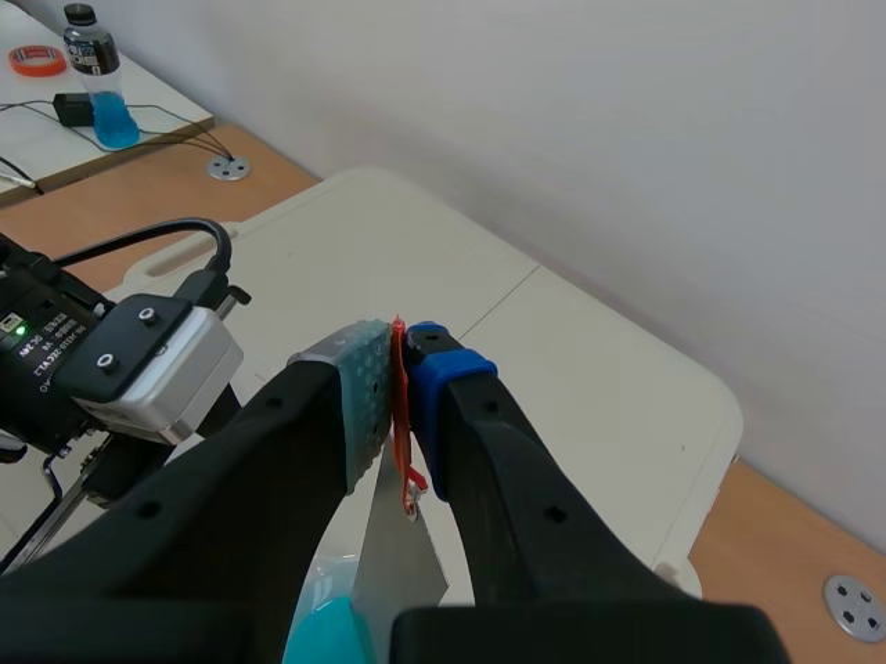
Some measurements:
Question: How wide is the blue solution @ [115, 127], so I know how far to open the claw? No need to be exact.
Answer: My estimate is 6 cm.

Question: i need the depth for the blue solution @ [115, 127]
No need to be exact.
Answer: About 94 cm from the camera.

